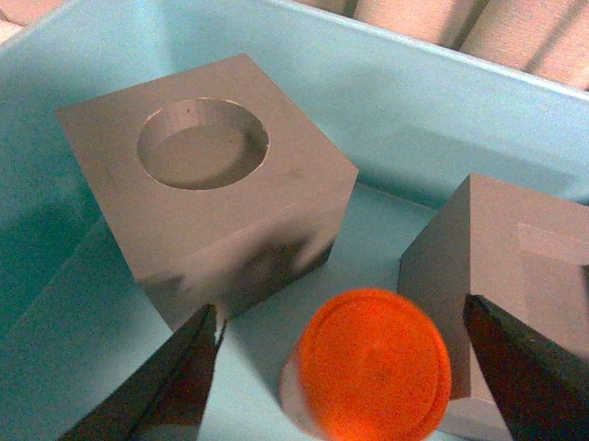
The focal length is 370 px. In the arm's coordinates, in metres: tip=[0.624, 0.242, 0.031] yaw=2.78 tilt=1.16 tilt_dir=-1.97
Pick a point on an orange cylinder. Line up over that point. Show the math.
Orange cylinder: at (375, 362)
Spot straight below the gripper: (315, 326)
Error right in the image ≈ 0.018 m
Error up in the image ≈ -0.010 m
Image right, in the arm's axes = (cos(yaw), sin(yaw)) = (cos(2.78), sin(2.78)) = (-0.935, 0.354)
Image up, in the arm's axes = (-sin(yaw), cos(yaw)) = (-0.354, -0.935)
Move = error right × image right + error up × image up = 0.018 × (-0.935, 0.354) + (-0.010) × (-0.354, -0.935) = (-0.013, 0.016) m
Goal = tip + move = (0.624, 0.242) + (-0.013, 0.016) = (0.611, 0.258) m
Length of the move = √((-0.013)² + 0.016²) = 0.021 m
Already lined up (within 0.02 m)? 0.021 ≥ 0.02, so no
